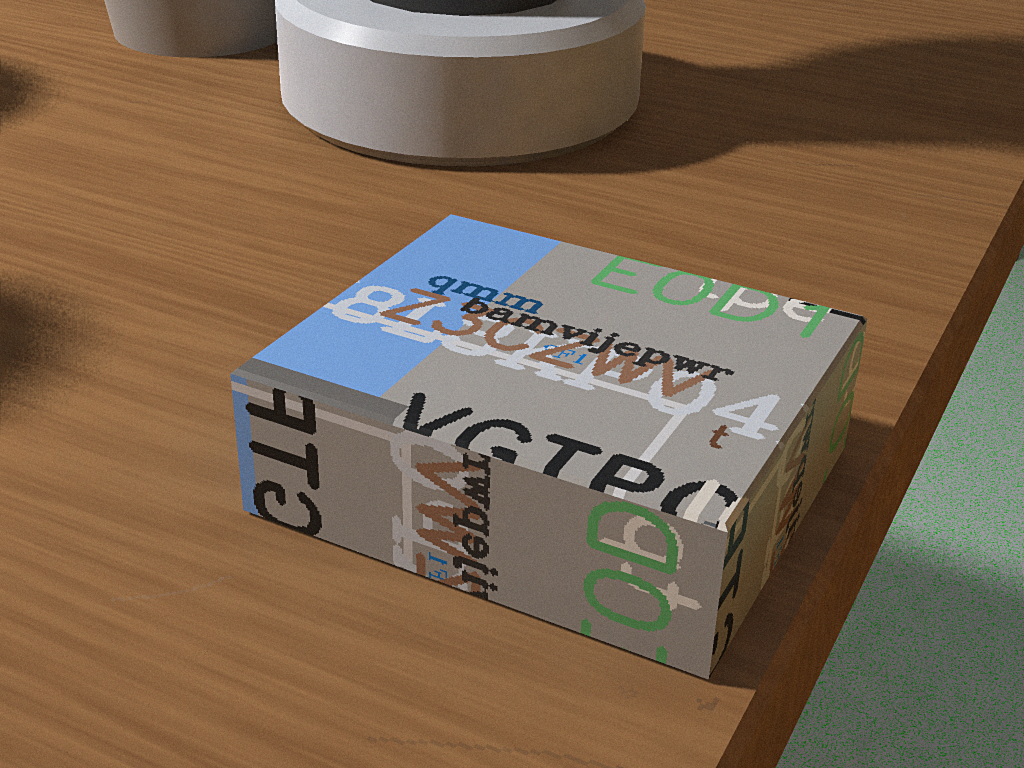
What depth would a depth sensor at the camera report for the box at (555,431)? Use a full sentence.
From where the picture was taken, the box at (555,431) is about 8.3 inches away.
For the spot at (397,131) and the spot at (876,518), which is farther from the camera? Use a full sentence.
When the spot at (397,131) and the spot at (876,518) are compared by camera distance, the farther is the spot at (397,131).
Find the distance between the spot at (954,623) and the camera. Tell me briefly.
The camera depth at the spot at (954,623) is 45.5 inches.
How far does the camera sit from the spot at (831,449)? Use a full sentence.
In this image, the depth of the spot at (831,449) is roughly 9.8 inches.
What is the distance between the camera and the spot at (701,321)? Use a full sentence.
From where the picture was taken, the spot at (701,321) is about 9.5 inches away.
